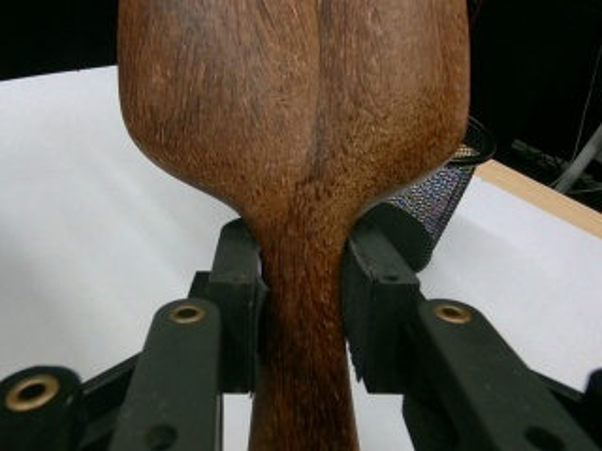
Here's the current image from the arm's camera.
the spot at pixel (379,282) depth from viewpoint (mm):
74
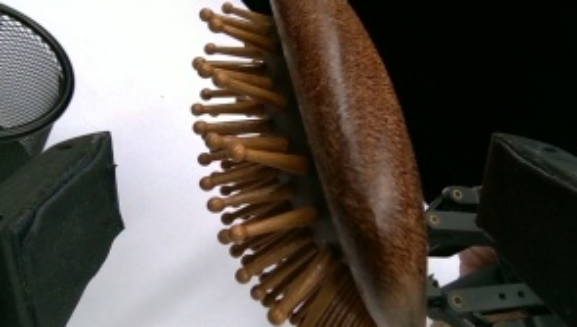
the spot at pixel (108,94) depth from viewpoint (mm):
345
